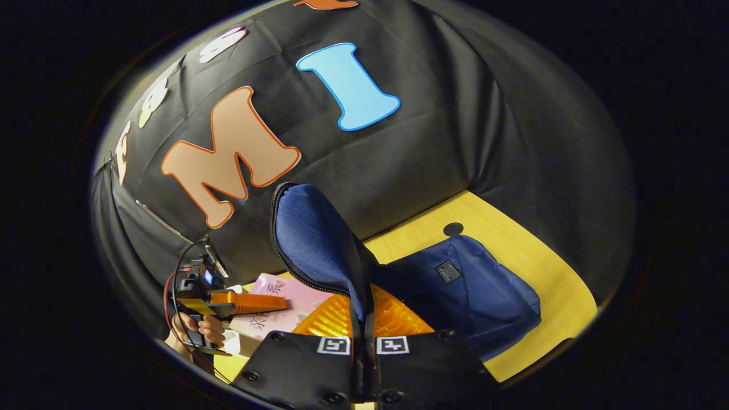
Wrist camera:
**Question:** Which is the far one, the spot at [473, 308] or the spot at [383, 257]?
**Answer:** The spot at [383, 257]

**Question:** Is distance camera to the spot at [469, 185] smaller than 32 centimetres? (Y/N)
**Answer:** N

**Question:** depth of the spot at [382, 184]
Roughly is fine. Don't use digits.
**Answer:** Forty-six centimetres

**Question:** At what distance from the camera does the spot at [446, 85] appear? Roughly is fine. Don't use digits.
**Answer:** Thirty-three centimetres

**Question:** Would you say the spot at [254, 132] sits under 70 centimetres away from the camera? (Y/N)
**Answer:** Y

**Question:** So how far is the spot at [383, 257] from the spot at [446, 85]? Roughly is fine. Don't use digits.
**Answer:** Fifty-six centimetres

